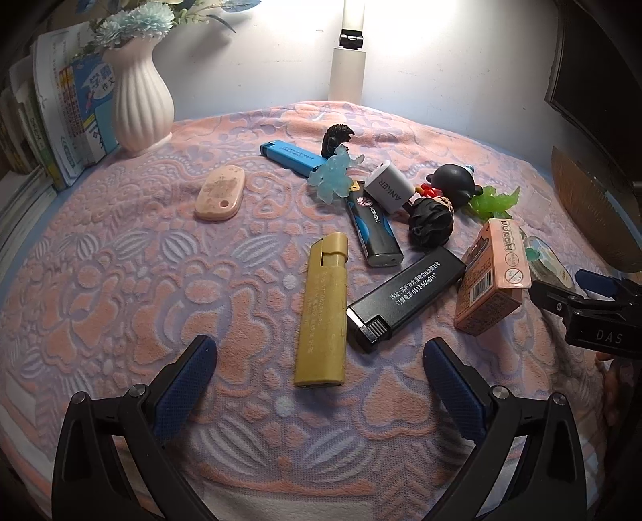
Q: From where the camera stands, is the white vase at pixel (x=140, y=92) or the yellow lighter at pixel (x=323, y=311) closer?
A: The yellow lighter is closer.
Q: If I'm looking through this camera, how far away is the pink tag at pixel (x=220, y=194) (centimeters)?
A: Roughly 16.6 cm from the viewpoint.
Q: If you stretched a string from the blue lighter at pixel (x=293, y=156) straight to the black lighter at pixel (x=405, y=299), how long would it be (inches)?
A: Close to 6.0 in.
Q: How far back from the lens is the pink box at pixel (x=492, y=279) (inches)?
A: Close to 3.7 in.
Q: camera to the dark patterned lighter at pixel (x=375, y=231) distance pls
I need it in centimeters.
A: It's about 14.8 cm away.
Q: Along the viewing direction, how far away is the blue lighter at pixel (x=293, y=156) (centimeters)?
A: 19.9 cm.
